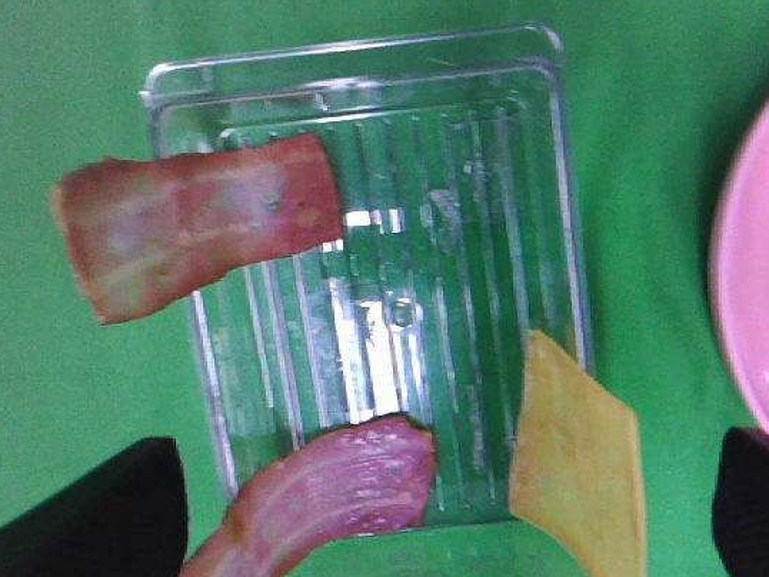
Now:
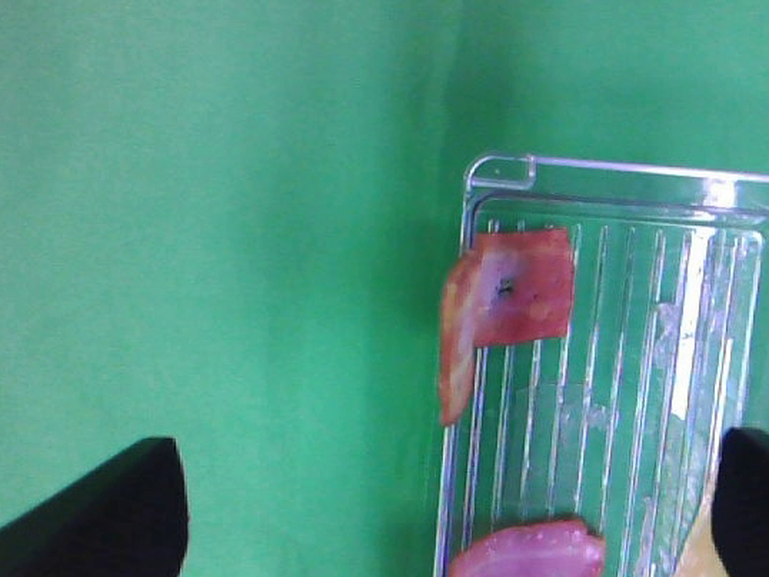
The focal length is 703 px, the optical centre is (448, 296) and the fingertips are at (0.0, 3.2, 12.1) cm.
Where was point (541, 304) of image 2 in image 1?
[307, 212]
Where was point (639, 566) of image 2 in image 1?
[477, 452]
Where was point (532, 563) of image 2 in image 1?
[362, 462]
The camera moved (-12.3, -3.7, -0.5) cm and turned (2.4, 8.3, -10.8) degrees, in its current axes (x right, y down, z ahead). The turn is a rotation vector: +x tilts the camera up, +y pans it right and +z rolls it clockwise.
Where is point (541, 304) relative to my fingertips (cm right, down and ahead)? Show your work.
Same point in image 1: (307, 212)
Lens distortion: small
Corrected for the turn = (307, 212) rotated by (-2.4, -8.3, 10.8) degrees = (215, 203)
Shift in x = 215 - 541 = -326 px
Pixels from centre = 215 - 448 = -233 px
Depth = (focal length · move right - pixels from centre · move ahead) / shift = (703 · (-12.3) - (-233) · (-0.5)) / (-326) = (-8646.9 - 116.5) / (-326) = -8763.4 / (-326) = 26.9 cm
Right of the camera = (x - centre x) · depth / focal length = (541 - 448) · 26.9 / 703 = 3.6 cm
Down from the camera = (y - centre y) · depth / focal length = (304 - 296) · 26.9 / 703 = 0.3 cm
Offset = (right, down, depth) - fingertips = (3.6, 0.3, 26.9) - (0.0, 3.2, 12.1) = (3.6, -2.9, 14.8) cm
Would closing now pinch that exact spot? no
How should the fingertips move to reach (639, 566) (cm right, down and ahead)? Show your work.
Same point in image 1: (477, 452)
Lens distortion: small
Corrected for the turn = (477, 452) rotated by (-2.4, -8.3, 10.8) degrees = (342, 477)
Shift in x = 342 - 639 = -297 px
Pixels from centre = 342 - 448 = -106 px
Depth = (focal length · move right - pixels from centre · move ahead) / shift = (703 · (-12.3) - (-106) · (-0.5)) / (-297) = (-8646.9 - 53) / (-297) = -8699.9 / (-297) = 29.3 cm
Right of the camera ≈ 7.9 cm
Down from the camera ≈ 11.1 cm
Offset = (right, down, depth) - fingertips = (7.9, 11.1, 29.3) - (0.0, 3.2, 12.1) = (7.9, 7.9, 17.2) cm
Would closing now pinch that exact spot? no
